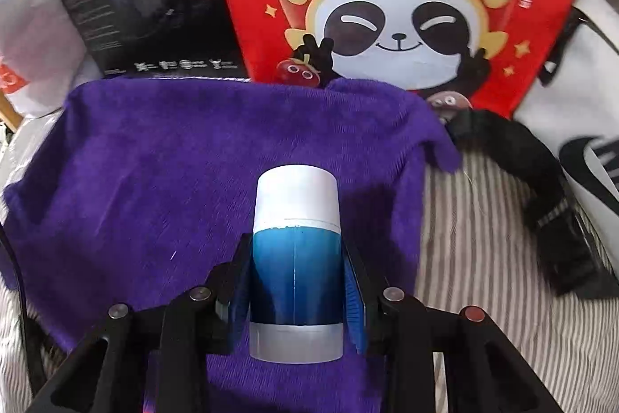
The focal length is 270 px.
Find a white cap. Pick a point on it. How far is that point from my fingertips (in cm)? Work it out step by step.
Where the fingertips would meet: at (299, 247), depth: about 12.9 cm
White cap: at (297, 198), depth: about 10.0 cm
Forward = object depth - fingertip depth = 10.0 - 12.9 = -2.9 cm
Right of the fingertips: about -0.1 cm
Down from the fingertips: about -2.7 cm
Total distance = sqrt(forward^2 + right^2 + down^2) = sqrt((-2.9)^2 + (-0.1)^2 + (-2.7)^2) = 4.0 cm
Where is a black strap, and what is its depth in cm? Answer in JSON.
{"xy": [528, 181], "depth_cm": 15.7}
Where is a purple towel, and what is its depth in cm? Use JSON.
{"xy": [167, 172], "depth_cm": 19.0}
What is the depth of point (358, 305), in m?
0.078
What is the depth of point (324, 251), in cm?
9.5
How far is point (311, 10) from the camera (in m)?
0.149
